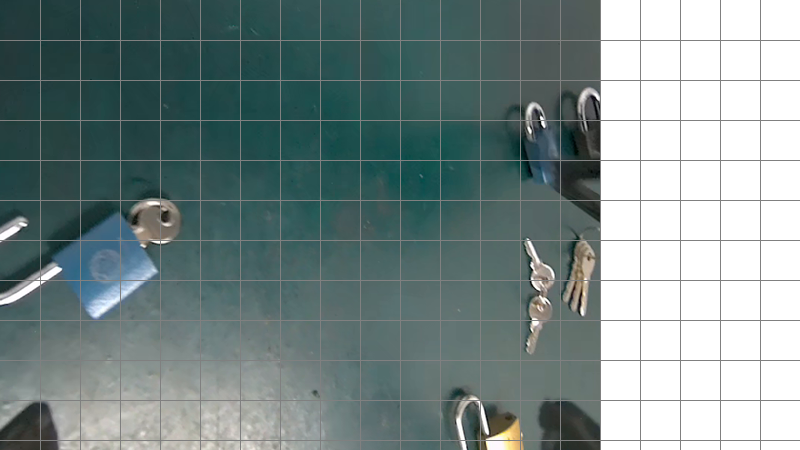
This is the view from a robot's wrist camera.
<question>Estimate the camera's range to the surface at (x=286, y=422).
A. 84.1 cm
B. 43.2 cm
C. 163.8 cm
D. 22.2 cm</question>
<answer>D</answer>
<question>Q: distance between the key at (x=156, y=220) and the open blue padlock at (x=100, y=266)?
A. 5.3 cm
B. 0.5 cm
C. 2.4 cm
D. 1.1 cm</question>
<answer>C</answer>
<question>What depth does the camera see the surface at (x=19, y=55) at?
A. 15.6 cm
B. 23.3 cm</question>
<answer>A</answer>
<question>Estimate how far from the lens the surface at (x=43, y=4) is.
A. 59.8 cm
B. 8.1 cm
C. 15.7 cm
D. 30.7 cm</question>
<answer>C</answer>
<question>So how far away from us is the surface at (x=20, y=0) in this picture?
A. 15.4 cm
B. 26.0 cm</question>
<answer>A</answer>
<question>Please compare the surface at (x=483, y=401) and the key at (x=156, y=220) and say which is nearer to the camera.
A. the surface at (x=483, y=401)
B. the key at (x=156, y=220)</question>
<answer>B</answer>
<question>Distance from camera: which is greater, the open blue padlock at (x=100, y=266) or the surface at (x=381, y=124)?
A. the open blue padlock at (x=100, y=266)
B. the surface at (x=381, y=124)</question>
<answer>B</answer>
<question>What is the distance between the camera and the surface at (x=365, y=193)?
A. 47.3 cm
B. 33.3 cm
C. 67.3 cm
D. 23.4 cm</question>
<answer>D</answer>
